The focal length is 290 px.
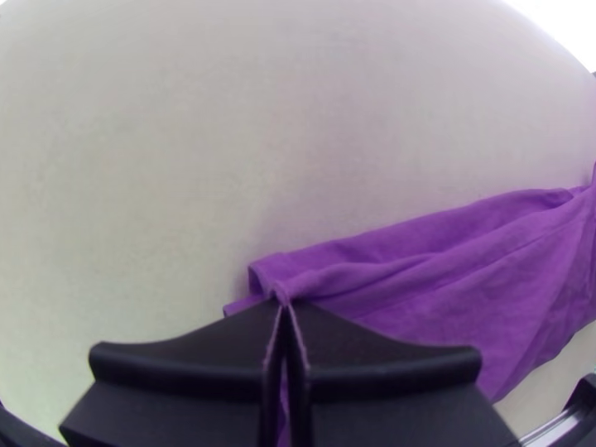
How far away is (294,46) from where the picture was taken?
14.4cm

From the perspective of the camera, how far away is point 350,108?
0.493 ft

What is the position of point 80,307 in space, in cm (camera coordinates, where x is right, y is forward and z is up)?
(-11.6, 11.6, -4.5)

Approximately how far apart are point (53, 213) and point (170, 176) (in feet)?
0.244

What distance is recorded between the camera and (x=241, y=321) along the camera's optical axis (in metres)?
0.073

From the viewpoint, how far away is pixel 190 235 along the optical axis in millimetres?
131

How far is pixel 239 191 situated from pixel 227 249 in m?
0.029

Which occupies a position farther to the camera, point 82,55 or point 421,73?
point 421,73

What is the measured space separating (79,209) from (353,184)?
14.8 centimetres

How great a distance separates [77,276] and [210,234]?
0.261ft

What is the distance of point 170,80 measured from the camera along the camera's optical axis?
12.9cm

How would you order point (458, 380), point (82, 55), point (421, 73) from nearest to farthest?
point (458, 380)
point (82, 55)
point (421, 73)

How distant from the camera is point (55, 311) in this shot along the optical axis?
0.111m

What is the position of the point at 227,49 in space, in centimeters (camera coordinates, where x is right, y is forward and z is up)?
(-3.8, 13.5, 9.8)

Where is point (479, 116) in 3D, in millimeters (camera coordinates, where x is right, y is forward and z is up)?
(140, 175, 82)

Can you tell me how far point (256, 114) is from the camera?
139 millimetres

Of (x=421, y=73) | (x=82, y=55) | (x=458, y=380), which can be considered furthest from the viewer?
(x=421, y=73)

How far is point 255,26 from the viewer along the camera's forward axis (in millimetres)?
139

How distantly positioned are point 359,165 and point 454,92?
4.17 inches

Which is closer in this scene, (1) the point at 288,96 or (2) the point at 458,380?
(2) the point at 458,380

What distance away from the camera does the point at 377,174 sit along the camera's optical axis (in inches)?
6.02

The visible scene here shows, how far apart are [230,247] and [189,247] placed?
0.020m
